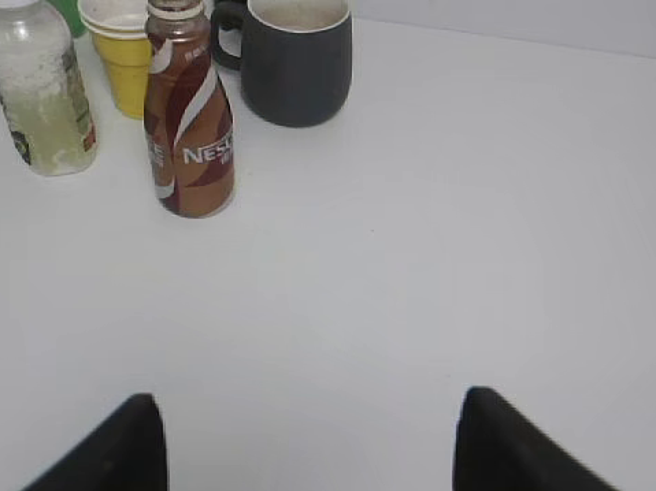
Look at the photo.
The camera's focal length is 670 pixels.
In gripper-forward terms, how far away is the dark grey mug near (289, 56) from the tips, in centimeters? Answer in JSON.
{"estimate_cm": 42.0}
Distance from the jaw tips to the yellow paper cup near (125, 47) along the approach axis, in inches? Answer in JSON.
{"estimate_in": 16.4}
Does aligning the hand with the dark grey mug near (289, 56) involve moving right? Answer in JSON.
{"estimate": false}
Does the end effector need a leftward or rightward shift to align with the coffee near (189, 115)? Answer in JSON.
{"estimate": "left"}
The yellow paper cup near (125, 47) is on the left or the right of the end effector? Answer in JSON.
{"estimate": "left"}
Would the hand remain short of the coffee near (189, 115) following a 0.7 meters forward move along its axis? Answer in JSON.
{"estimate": false}
